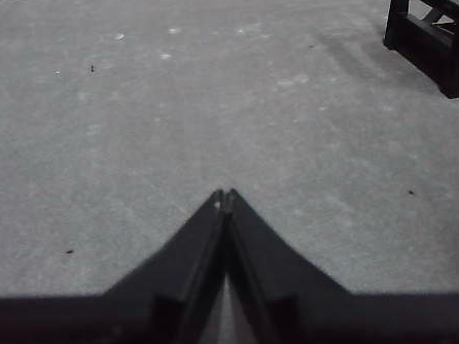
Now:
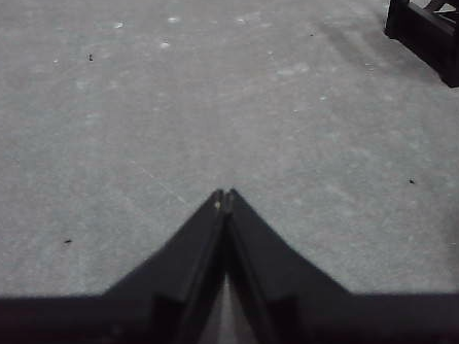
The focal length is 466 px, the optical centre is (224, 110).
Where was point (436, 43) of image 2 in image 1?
[435, 54]
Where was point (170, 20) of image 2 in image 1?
[171, 31]
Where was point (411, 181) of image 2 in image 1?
[410, 192]
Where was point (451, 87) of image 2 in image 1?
[450, 97]
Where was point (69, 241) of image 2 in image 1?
[71, 251]
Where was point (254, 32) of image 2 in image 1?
[254, 43]
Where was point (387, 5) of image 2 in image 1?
[386, 17]
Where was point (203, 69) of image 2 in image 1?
[203, 80]
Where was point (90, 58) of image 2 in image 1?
[91, 69]
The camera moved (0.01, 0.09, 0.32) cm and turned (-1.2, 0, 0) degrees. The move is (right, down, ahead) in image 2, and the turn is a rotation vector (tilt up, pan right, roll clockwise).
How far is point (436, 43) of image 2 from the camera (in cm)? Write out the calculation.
Same point in image 1: (435, 54)
Lens distortion: small
Corrected for the turn = (435, 54) rotated by (1.2, 0, 0) degrees = (436, 44)
Shift in y = 44 - 43 = 1 px, too small to triangulate
Estimated depth ~ 42.7 cm
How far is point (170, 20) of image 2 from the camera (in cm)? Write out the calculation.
Same point in image 1: (171, 31)
Lens distortion: small
Corrected for the turn = (171, 31) rotated by (1.2, 0, 0) degrees = (171, 21)
Shift in x = 171 - 170 = 1 px, too small to triangulate
Estimated depth ~ 56.4 cm
